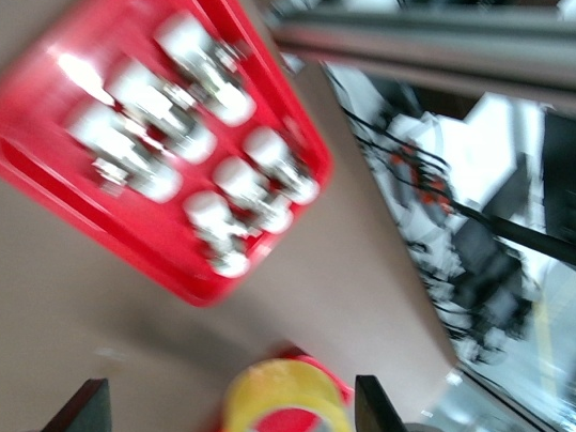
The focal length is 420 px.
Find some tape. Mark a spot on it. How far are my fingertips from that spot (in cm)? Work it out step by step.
Where the fingertips would meet: at (234, 384), depth ≈ 16.4 cm
Tape: at (280, 384), depth ≈ 36.3 cm
Forward = object depth - fingertip depth = 36.3 - 16.4 = 19.9 cm
Right of the fingertips ≈ 2.8 cm
Down from the fingertips ≈ 7.5 cm
Distance = sqrt(forward^2 + right^2 + down^2) = sqrt(19.9^2 + 2.8^2 + 7.5^2) = 21.4 cm
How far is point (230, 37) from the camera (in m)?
0.423
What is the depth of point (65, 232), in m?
0.426
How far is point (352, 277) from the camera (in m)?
0.745
